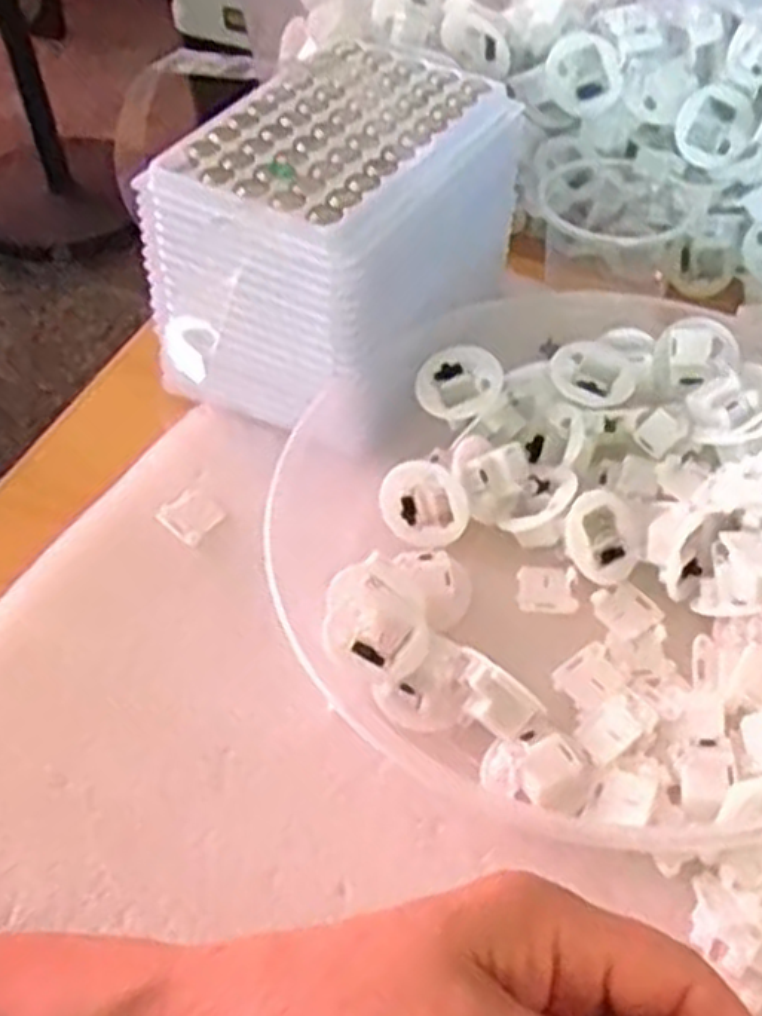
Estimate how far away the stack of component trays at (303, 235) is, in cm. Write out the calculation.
Edges: (161, 345), (521, 110)
Physical size ~ 17.2 cm
Size in the image = sqrt((521 - 161)**2 + (345 - 110)**2) = 430 px
Focal length ~ 1060 px
Depth = focal length * physical size / size in the image = 1060 * 17.2 / 430 = 42.4 cm
